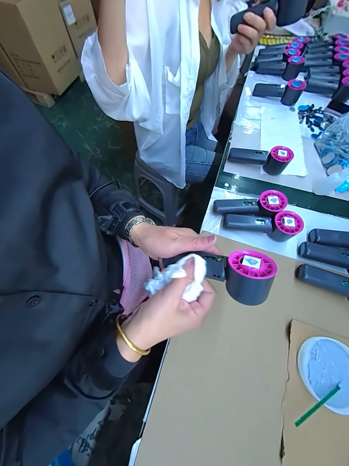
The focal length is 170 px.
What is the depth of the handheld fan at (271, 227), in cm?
37.9
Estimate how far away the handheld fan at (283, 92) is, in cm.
58.5
